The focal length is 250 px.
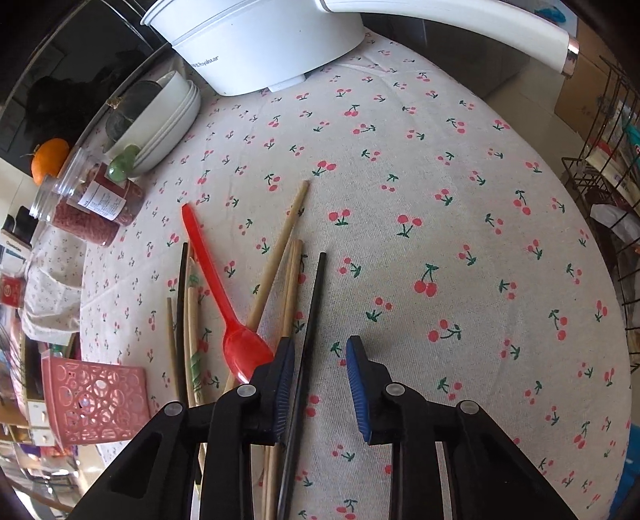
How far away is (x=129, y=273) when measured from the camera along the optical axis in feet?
0.697

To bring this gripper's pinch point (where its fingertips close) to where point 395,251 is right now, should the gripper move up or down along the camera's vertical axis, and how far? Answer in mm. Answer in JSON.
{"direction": "up", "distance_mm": 53}

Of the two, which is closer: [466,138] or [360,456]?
[360,456]

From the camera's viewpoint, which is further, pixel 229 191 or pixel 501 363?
pixel 229 191

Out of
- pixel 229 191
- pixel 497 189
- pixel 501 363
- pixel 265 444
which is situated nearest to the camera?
pixel 265 444

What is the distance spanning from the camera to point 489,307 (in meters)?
0.107

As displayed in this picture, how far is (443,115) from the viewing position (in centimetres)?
14.3

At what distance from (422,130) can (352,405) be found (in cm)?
18.8

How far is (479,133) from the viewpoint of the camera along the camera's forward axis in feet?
0.430

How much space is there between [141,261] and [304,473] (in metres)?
0.244

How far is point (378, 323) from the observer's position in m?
0.126

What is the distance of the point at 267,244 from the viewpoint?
0.529 feet

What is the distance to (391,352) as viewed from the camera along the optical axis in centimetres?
11.9

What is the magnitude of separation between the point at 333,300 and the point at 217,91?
0.971 ft

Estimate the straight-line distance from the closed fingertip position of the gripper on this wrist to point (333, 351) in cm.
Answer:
0.5

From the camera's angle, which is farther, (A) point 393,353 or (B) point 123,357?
(B) point 123,357

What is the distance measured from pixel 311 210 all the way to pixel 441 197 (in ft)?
0.275

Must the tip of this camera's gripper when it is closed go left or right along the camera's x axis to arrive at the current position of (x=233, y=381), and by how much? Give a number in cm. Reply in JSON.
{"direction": "left", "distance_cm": 5.3}

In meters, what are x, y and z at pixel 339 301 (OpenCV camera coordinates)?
(0.009, 0.011, 0.136)

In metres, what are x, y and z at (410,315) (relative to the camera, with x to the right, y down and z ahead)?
(0.046, 0.018, 0.121)

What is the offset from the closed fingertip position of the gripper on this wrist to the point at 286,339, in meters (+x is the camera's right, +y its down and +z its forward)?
(-0.018, -0.008, -0.011)

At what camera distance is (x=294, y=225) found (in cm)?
15.8

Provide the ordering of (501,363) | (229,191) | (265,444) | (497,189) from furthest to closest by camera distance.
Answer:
1. (229,191)
2. (497,189)
3. (501,363)
4. (265,444)

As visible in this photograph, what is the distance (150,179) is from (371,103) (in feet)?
0.924

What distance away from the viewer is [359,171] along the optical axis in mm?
153

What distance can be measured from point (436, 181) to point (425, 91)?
0.107 metres

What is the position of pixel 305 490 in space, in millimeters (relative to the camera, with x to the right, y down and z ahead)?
(-10, 127, 110)
